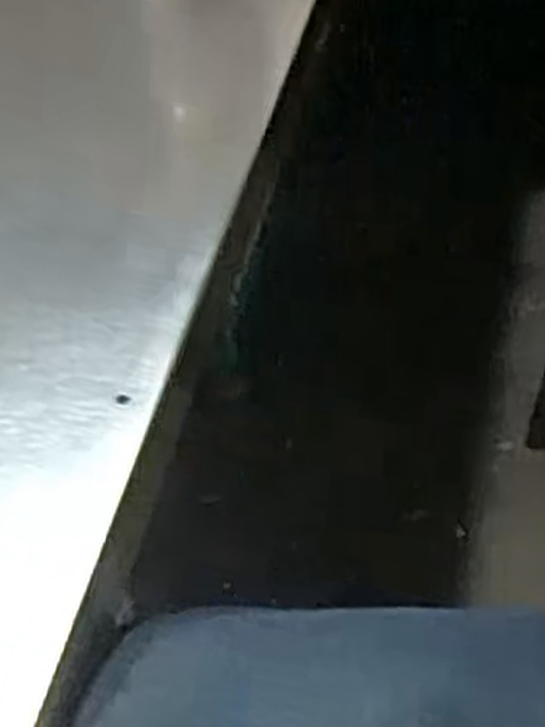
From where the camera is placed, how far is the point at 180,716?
0.391 m

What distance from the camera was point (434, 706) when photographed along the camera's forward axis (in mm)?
387

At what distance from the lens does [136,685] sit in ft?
1.301

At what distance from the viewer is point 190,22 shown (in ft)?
2.368

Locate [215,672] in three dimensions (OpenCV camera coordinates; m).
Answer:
(-0.021, 0.119, 0.399)

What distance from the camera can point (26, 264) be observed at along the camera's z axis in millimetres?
515

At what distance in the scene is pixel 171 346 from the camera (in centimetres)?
48.4

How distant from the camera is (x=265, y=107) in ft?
2.505

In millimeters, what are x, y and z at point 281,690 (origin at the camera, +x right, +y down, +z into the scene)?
(4, 124, 394)

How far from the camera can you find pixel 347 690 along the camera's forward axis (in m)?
0.392

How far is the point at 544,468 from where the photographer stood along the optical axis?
1.294m
